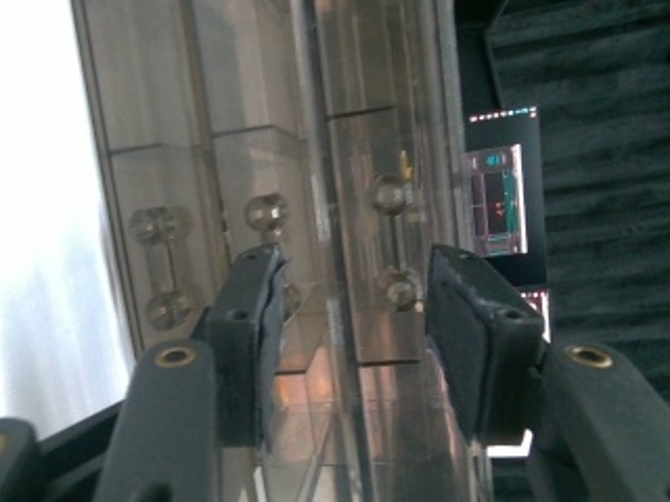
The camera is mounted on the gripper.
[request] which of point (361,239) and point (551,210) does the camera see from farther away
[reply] point (551,210)
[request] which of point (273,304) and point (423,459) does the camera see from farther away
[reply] point (423,459)
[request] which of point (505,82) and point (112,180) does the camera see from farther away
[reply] point (505,82)
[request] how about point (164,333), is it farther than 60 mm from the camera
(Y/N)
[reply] Y
